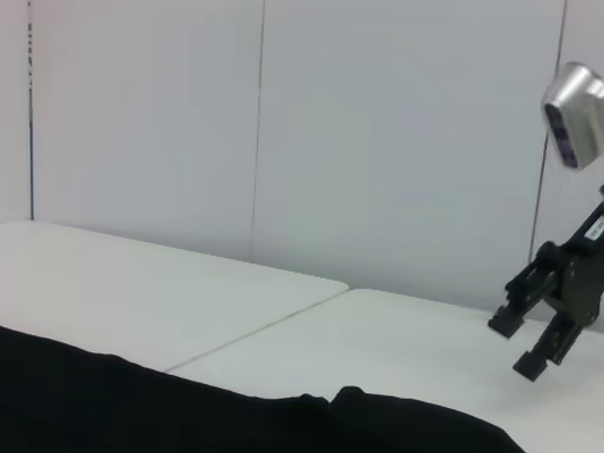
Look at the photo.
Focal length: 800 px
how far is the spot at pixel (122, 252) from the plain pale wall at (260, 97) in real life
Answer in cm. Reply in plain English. Roughly 26.9 centimeters in a straight line.
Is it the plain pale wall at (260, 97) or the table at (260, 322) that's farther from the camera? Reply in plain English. The plain pale wall is deeper.
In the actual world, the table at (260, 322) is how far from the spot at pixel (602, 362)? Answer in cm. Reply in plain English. Estimated: 32.9 centimeters.
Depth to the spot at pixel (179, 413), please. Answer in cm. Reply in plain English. Around 58.1 centimeters.
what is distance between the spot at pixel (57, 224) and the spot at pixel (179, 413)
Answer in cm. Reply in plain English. Somewhere around 66.8 centimeters.
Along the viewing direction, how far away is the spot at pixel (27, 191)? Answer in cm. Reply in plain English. It's roughly 116.5 centimeters from the lens.
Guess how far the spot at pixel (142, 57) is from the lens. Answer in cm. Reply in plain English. The camera is 106.9 centimeters from the spot at pixel (142, 57).
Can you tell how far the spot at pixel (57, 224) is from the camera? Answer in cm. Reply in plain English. I'd say 117.6 centimeters.
